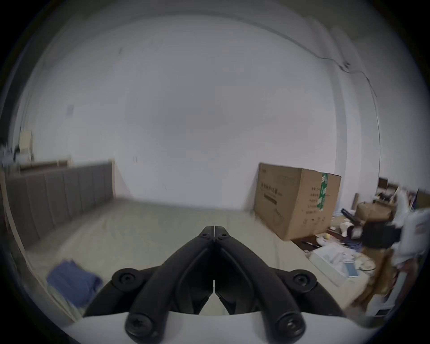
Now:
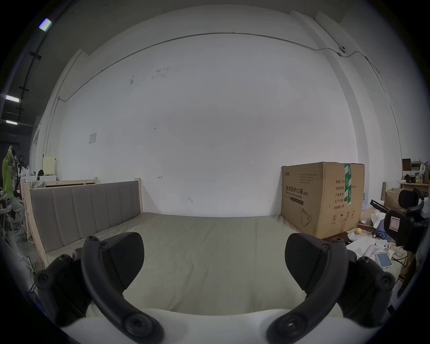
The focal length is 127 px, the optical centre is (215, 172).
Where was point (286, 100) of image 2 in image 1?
[275, 99]
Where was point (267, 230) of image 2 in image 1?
[239, 224]
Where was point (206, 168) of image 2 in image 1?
[183, 155]
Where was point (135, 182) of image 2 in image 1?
[109, 164]
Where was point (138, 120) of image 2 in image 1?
[118, 97]
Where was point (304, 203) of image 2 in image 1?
[278, 203]
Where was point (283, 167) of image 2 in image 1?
[260, 164]
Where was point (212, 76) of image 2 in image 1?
[204, 61]
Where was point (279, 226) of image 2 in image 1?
[250, 222]
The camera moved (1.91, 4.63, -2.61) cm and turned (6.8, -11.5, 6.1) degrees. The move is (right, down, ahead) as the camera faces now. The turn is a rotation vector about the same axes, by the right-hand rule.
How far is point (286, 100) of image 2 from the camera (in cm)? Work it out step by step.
Same point in image 1: (275, 99)
Lens distortion: too large to triangulate
Estimated depth ≈ 117.2 cm
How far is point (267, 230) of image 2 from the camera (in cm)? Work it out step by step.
Same point in image 1: (239, 224)
Lens distortion: too large to triangulate
Estimated depth ≈ 83.0 cm
